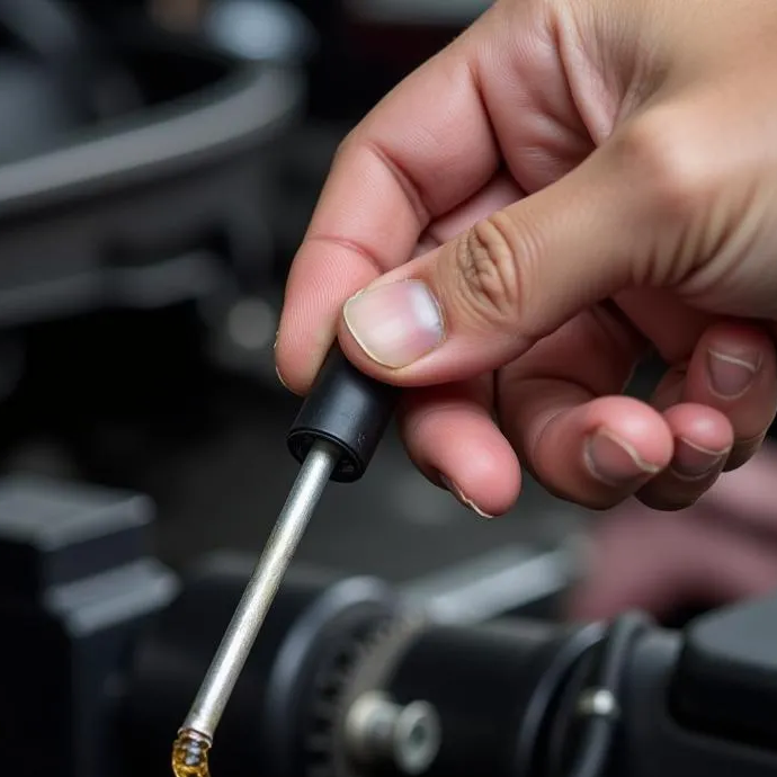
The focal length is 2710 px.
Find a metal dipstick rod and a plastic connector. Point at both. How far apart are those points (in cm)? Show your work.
Metal dipstick rod: pixel (321, 461), depth ≈ 52.8 cm
Plastic connector: pixel (344, 417), depth ≈ 53.4 cm
Difference across the image ≈ 1.0 cm
Depth difference = 53.4 - 52.8 = 0.6 cm
Total distance = √(difference across the image² + depth difference²) = √(1.0² + 0.6²) = 1.2 cm
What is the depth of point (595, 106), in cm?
60.3
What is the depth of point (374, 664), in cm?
66.4
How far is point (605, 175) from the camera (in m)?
0.521
